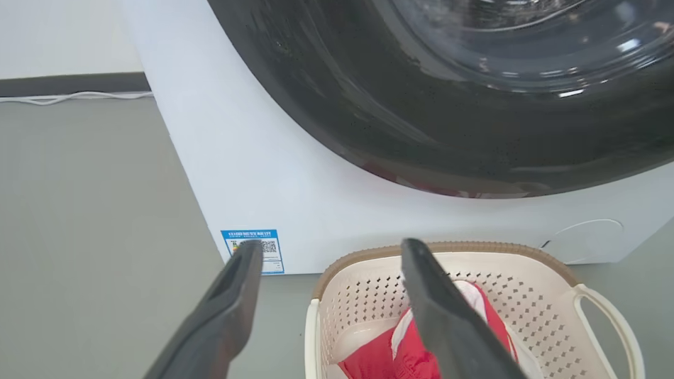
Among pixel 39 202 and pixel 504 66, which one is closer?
pixel 504 66

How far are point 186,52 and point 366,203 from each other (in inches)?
9.36

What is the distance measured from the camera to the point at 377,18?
24.9 centimetres

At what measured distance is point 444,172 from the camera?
321 mm

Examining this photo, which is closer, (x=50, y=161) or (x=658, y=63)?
(x=658, y=63)

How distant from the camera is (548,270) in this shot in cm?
38.8

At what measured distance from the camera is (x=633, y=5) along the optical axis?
265mm

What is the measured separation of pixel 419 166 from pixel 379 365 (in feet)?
0.802

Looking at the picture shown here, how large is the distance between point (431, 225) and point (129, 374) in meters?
0.437

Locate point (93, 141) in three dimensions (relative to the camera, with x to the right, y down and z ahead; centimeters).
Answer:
(-53.7, -10.6, 75.1)

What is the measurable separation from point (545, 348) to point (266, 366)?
1.121 feet

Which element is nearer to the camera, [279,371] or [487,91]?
[487,91]

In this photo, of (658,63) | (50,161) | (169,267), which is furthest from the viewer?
(50,161)

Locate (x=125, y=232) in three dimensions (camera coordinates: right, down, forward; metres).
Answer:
(-0.364, 0.074, 0.588)

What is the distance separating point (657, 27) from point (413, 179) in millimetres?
226

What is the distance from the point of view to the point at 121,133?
77.0 centimetres

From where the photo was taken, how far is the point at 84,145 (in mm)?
744

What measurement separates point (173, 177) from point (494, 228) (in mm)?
583

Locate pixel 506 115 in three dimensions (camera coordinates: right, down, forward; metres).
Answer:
(0.144, -0.063, 0.294)

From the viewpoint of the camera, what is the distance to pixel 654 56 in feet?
0.879

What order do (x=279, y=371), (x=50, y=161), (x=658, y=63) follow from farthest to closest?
1. (x=50, y=161)
2. (x=279, y=371)
3. (x=658, y=63)

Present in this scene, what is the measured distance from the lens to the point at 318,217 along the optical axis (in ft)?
1.395

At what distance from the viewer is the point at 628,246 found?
19.95 inches
